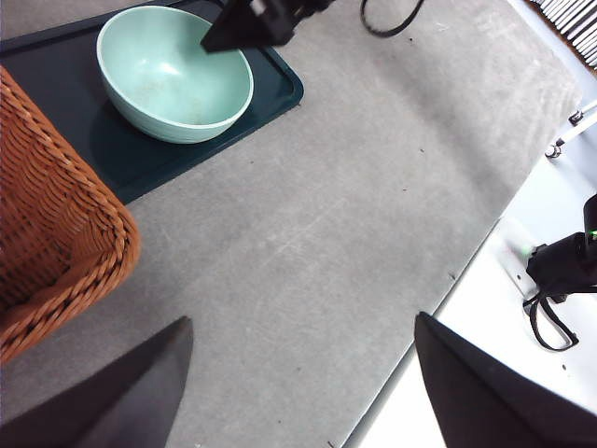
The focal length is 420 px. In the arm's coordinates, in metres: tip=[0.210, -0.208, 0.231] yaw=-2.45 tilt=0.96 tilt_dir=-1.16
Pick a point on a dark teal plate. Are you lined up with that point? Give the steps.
Dark teal plate: pixel (52, 63)
Going straight down, the gripper lands at: (191, 418)
Offset right in the picture ≈ -0.154 m
Offset up in the picture ≈ 0.259 m
Picture right, in the arm's axes = (cos(yaw), sin(yaw)) = (cos(-2.45), sin(-2.45)) = (-0.770, -0.638)
Picture up, in the arm's axes = (-sin(yaw), cos(yaw)) = (0.638, -0.770)
Move = offset right × picture right + offset up × picture up = -0.154 × (-0.770, -0.638) + 0.259 × (0.638, -0.770) = (0.284, -0.101) m
Target = tip + move = (0.210, -0.208) + (0.284, -0.101) = (0.494, -0.309) m
Length of the move = √(0.284² + (-0.101)²) = 0.301 m
Lined up (within 0.02 m)? 0.301 ≥ 0.02, so no
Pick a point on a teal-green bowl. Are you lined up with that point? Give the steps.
Teal-green bowl: pixel (183, 93)
Going straight down, the gripper lands at: (191, 418)
Offset right in the picture ≈ -0.049 m
Offset up in the picture ≈ 0.272 m
Picture right, in the arm's axes = (cos(yaw), sin(yaw)) = (cos(-2.45), sin(-2.45)) = (-0.770, -0.638)
Picture up, in the arm's axes = (-sin(yaw), cos(yaw)) = (0.638, -0.770)
Move = offset right × picture right + offset up × picture up = -0.049 × (-0.770, -0.638) + 0.272 × (0.638, -0.770) = (0.211, -0.178) m
Target = tip + move = (0.210, -0.208) + (0.211, -0.178) = (0.421, -0.386) m
Length of the move = √(0.211² + (-0.178)²) = 0.276 m
Lined up (within 0.02 m)? 0.276 ≥ 0.02, so no
